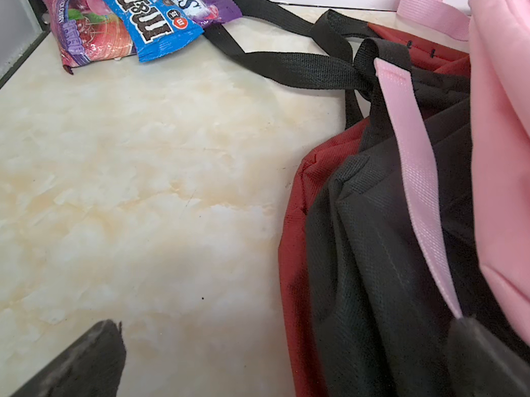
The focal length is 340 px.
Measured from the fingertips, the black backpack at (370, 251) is 4.8cm away.
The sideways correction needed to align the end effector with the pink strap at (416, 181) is 6.0cm to the right.
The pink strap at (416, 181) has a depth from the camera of 14.8cm.
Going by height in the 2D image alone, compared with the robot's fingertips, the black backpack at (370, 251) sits higher.
